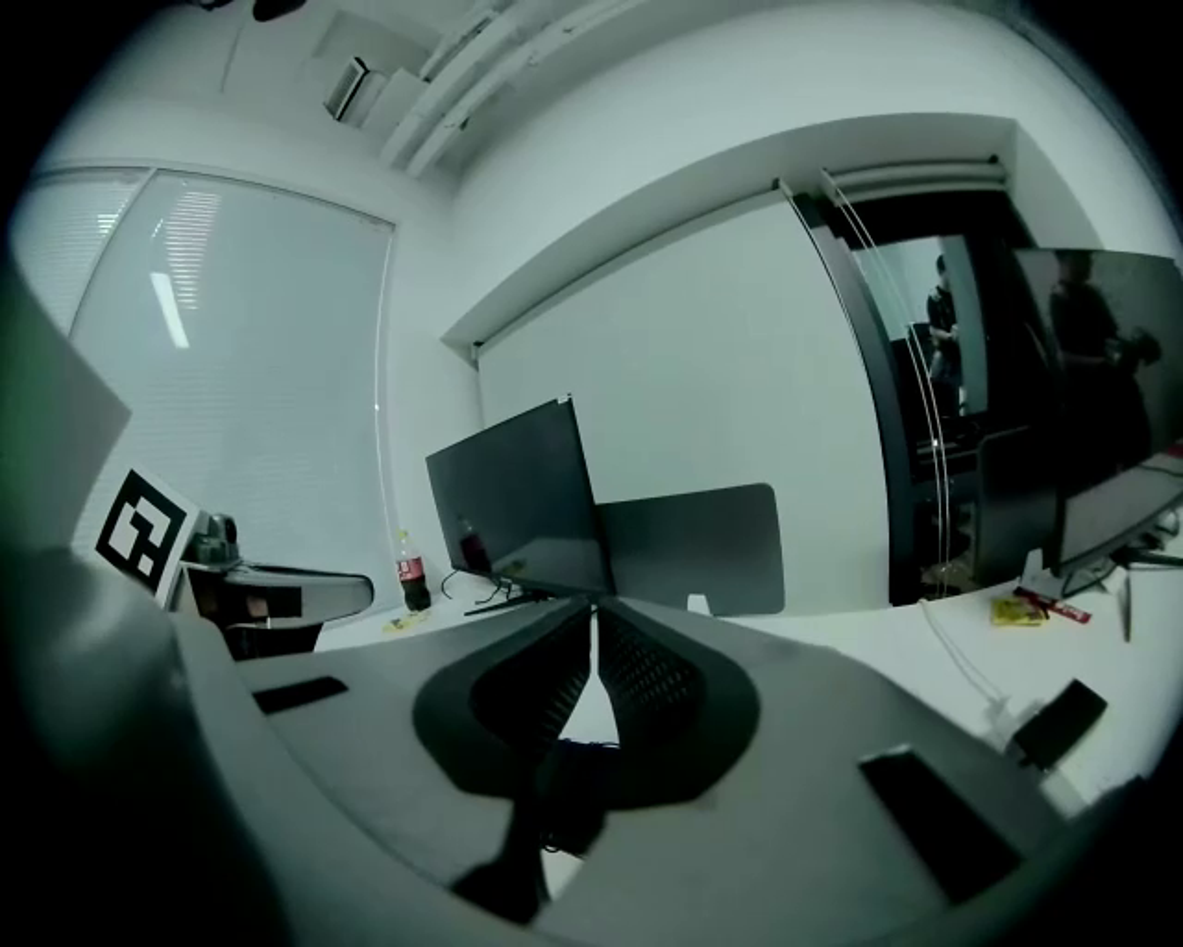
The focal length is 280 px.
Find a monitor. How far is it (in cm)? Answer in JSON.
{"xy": [514, 504], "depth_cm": 57.7}
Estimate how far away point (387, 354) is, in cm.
91.3
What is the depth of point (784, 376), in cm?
55.5
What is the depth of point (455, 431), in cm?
112.1
